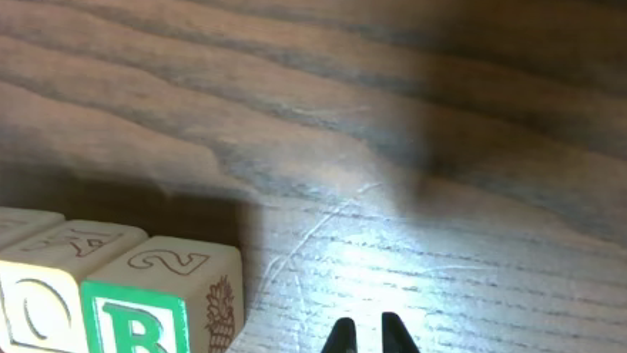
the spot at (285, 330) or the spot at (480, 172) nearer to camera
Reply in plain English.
The spot at (480, 172) is nearer.

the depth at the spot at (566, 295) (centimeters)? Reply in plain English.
The depth is 11.3 cm.

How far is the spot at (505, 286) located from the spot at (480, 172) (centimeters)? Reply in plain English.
approx 3.2 cm

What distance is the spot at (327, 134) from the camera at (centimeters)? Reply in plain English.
Maybe 12.2 cm.

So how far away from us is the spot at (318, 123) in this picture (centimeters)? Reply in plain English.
About 12.2 cm.

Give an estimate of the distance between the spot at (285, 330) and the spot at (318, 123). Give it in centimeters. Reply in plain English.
About 6.5 cm, straight-line.

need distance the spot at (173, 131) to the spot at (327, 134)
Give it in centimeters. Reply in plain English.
Roughly 4.6 cm.

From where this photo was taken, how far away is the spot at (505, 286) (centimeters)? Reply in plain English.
Roughly 11.7 cm from the viewpoint.

